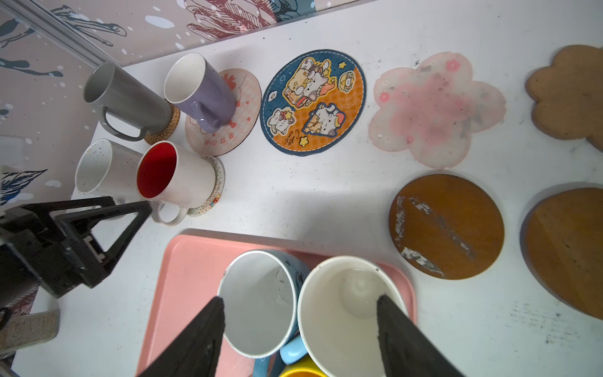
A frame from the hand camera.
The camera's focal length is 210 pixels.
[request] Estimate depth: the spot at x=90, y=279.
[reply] About 20.1 centimetres.
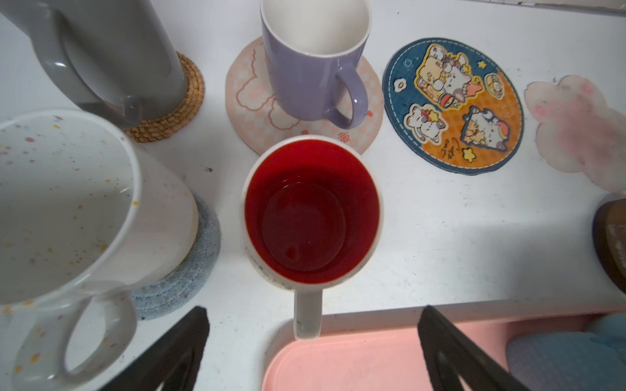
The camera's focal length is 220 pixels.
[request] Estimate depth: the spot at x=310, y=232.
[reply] About 20.1 centimetres.
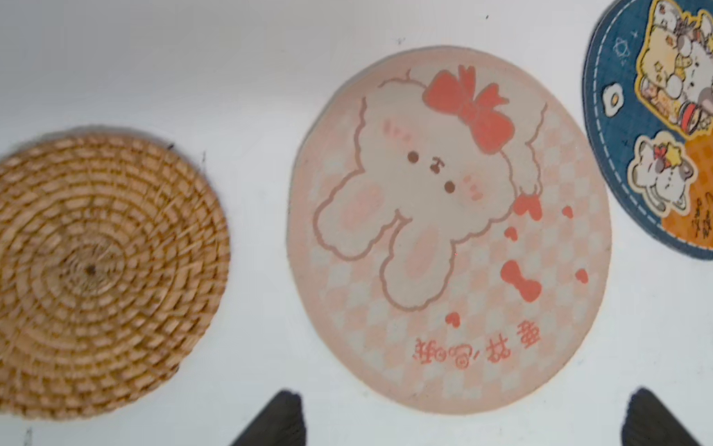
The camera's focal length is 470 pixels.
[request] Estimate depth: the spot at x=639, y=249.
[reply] About 25.7 centimetres.
